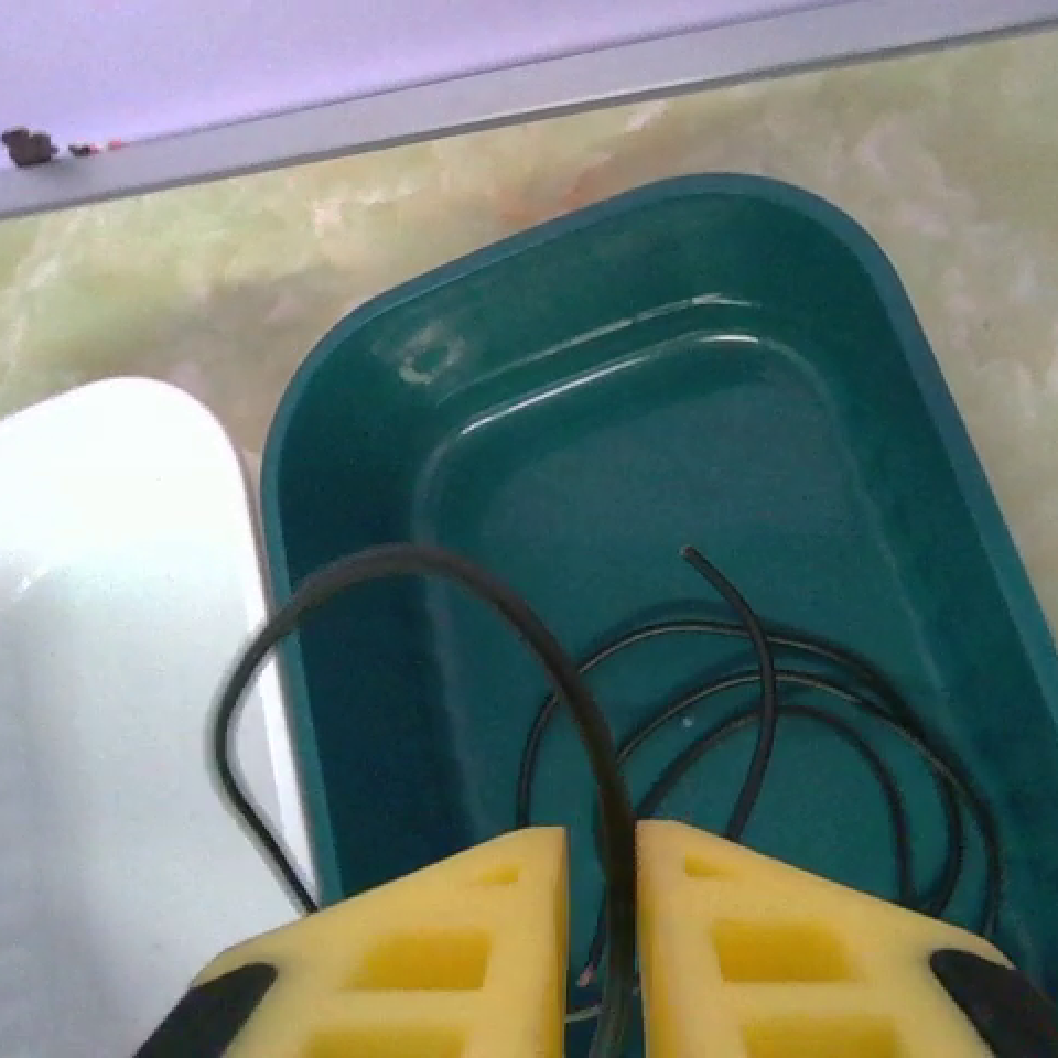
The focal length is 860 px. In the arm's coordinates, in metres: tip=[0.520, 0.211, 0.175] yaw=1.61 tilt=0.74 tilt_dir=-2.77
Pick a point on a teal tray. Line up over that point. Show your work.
Teal tray: at (691, 362)
Spot straight below the gripper: (758, 800)
Gap right in the image ≈ -0.011 m
Gap up in the image ≈ 0.127 m
Image right, in the arm's axes = (cos(yaw), sin(yaw)) = (cos(1.61), sin(1.61)) = (-0.039, 0.999)
Image up, in the arm's axes = (-sin(yaw), cos(yaw)) = (-0.999, -0.039)
Move = gap right × image right + gap up × image up = -0.011 × (-0.039, 0.999) + 0.127 × (-0.999, -0.039) = (-0.126, -0.016) m
Target = tip + move = (0.520, 0.211) + (-0.126, -0.016) = (0.394, 0.195) m
Distance to move = √((-0.126)² + (-0.016)²) = 0.127 m
Lined up to begin with (within 0.02 m)? 0.127 ≥ 0.02, so no
